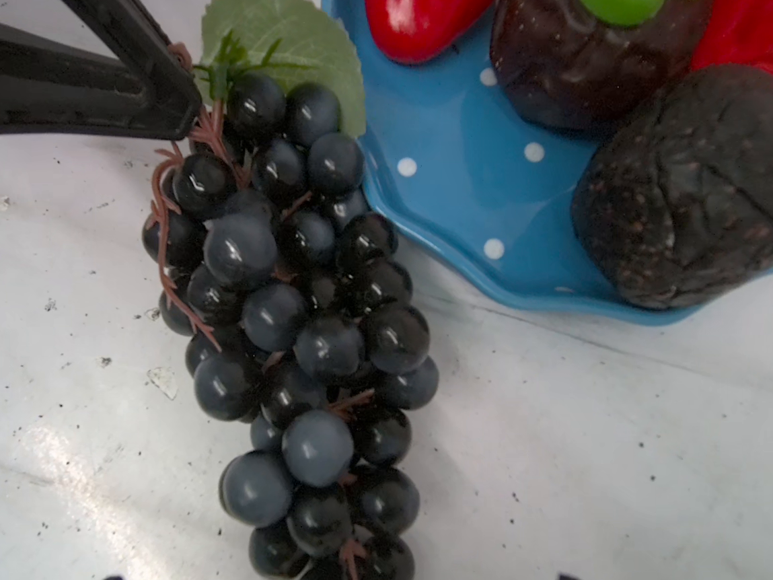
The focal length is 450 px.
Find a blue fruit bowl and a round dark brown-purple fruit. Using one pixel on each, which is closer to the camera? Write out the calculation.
Blue fruit bowl: at (473, 177), depth ≈ 16.9 cm
Round dark brown-purple fruit: at (706, 189), depth ≈ 11.2 cm
Comparison: 11.2 < 16.9
Closer: round dark brown-purple fruit
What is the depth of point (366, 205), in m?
0.145
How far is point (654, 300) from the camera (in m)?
0.131
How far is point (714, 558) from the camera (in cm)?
15.5
